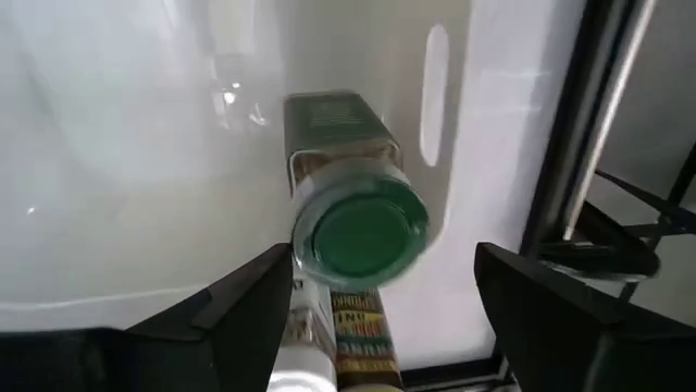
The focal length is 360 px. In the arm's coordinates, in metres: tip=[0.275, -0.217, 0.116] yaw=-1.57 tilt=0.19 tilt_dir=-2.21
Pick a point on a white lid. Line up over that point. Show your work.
White lid: pixel (302, 374)
Where the gripper would land: (388, 258)
Gap right in the picture: about -0.030 m
Gap up in the picture: about -0.066 m
Picture right, in the arm's axes = (cos(yaw), sin(yaw)) = (cos(-1.57), sin(-1.57)) = (0.001, -1.000)
Picture up, in the arm's axes = (-sin(yaw), cos(yaw)) = (1.000, 0.001)
Move = gap right * picture right + gap up * picture up = -0.030 * (0.001, -1.000) + (-0.066) * (1.000, 0.001) = (-0.066, 0.030) m
Target = tip + move = (0.275, -0.217) + (-0.066, 0.030) = (0.209, -0.187) m
Distance to move = sqrt((-0.066)^2 + 0.030^2) = 0.072 m
Lined up before the move (within 0.02 m)? 0.072 >= 0.02, so no
